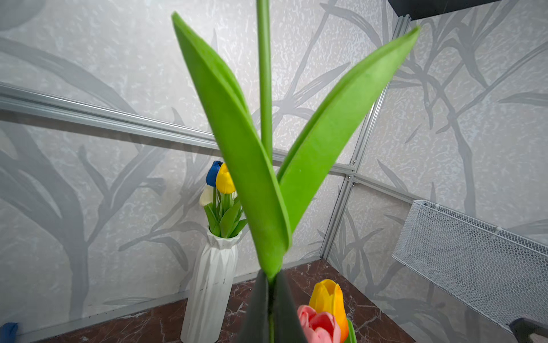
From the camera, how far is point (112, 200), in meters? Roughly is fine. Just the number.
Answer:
0.38
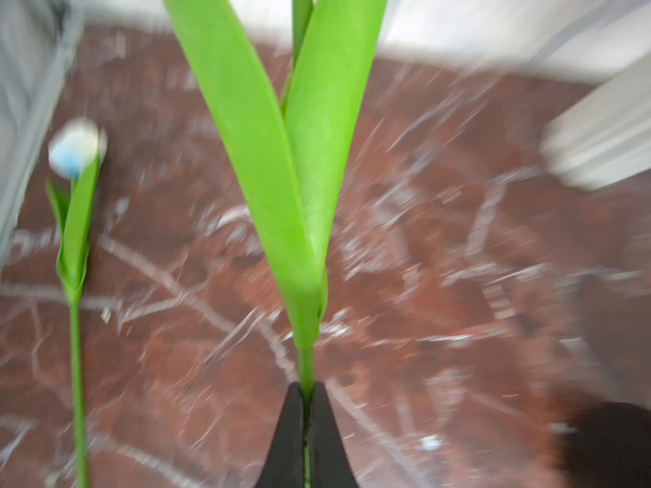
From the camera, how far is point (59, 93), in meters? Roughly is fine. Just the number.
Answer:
0.26
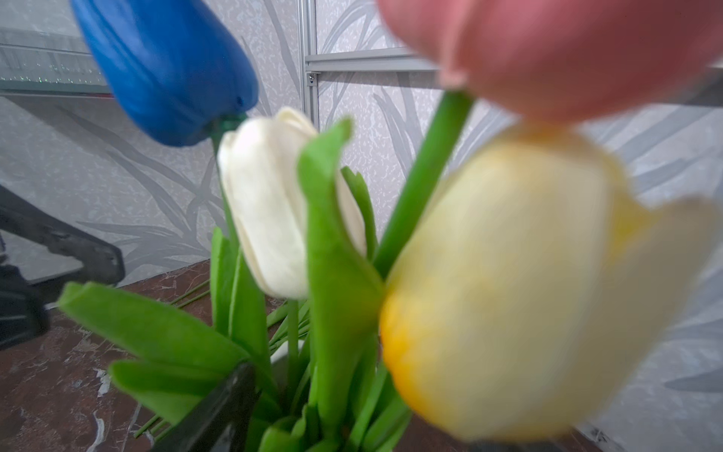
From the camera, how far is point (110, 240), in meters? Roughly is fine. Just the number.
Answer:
0.54
